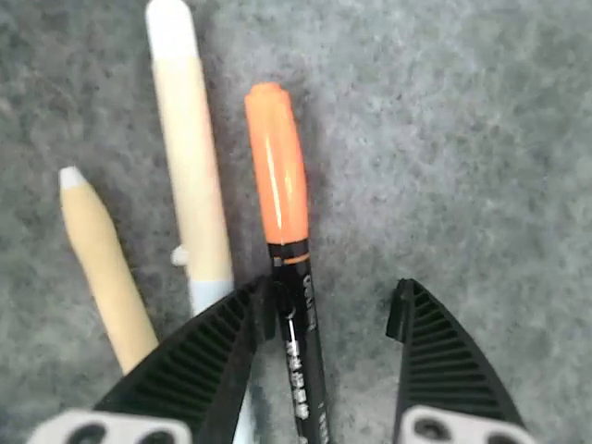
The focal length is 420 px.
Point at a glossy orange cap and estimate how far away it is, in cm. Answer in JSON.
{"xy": [278, 185], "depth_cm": 10.8}
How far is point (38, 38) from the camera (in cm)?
11.2
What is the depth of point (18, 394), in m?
0.123
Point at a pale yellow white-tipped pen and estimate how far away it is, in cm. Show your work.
Pixel: (93, 251)
Opposite edges: (85, 274), (125, 259)
Span in the image = sqrt((125 - 85)^2 + (274 - 259)^2) = 43 px
True span: about 1.1 cm
Distance from the camera = focal length * true span / span in the image = 420 * 1.1 / 43 = 10.7 cm
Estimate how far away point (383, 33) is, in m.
0.119
